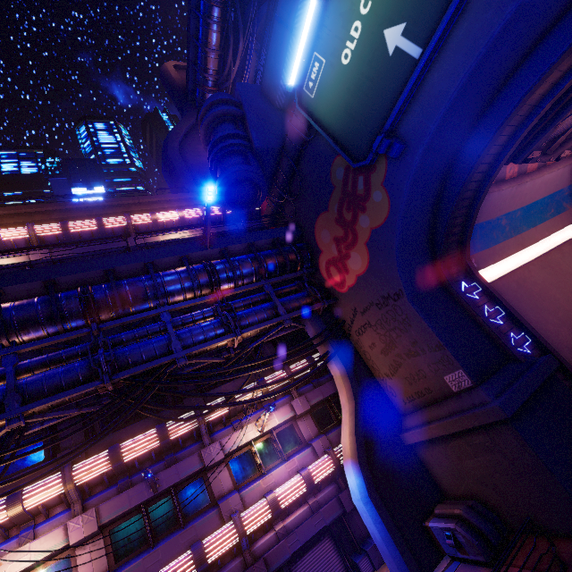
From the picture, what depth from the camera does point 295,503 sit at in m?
13.4

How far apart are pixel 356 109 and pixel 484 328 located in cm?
1023

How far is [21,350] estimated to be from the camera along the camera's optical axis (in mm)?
9828

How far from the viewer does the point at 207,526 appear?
1166 centimetres

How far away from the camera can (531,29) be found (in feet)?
26.2

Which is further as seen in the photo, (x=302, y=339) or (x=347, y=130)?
(x=302, y=339)

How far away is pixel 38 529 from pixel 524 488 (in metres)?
17.0

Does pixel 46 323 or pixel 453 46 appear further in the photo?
pixel 46 323

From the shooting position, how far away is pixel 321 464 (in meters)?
13.8

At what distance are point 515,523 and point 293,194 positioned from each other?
54.8ft

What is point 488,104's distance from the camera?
9898 millimetres

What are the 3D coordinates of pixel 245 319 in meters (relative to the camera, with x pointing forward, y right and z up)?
(13.32, -1.89, -1.56)

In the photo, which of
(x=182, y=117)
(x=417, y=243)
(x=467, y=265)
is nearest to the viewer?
(x=417, y=243)

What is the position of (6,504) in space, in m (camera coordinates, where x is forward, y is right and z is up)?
(10.00, -9.77, -7.64)

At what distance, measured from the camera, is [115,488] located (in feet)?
38.5

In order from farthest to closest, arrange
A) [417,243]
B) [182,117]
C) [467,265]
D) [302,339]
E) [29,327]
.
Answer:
[182,117] > [302,339] > [467,265] > [417,243] > [29,327]

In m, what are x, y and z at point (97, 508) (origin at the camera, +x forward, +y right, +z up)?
(11.05, -7.27, -8.58)

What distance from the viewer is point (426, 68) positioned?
28.3ft

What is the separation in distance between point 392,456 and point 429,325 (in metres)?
6.01

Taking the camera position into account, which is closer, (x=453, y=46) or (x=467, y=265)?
(x=453, y=46)

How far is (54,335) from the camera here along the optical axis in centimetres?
1066

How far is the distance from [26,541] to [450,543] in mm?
14880

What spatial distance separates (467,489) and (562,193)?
730 inches
